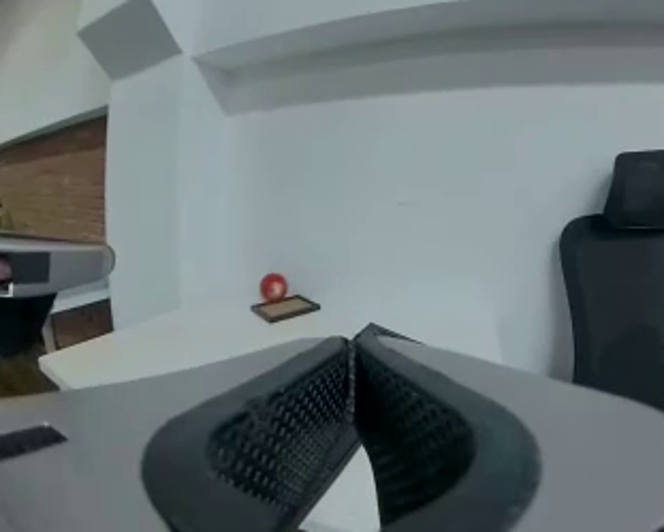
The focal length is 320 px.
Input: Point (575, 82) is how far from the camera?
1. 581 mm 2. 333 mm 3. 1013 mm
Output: 1
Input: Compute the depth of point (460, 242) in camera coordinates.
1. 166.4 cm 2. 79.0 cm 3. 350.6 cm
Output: 2
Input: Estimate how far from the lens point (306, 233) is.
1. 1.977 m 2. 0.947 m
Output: 2
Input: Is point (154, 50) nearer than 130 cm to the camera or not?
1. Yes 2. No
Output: 1
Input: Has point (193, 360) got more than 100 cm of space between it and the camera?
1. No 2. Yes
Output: 1
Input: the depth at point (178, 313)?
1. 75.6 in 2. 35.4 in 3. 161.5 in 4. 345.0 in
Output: 2
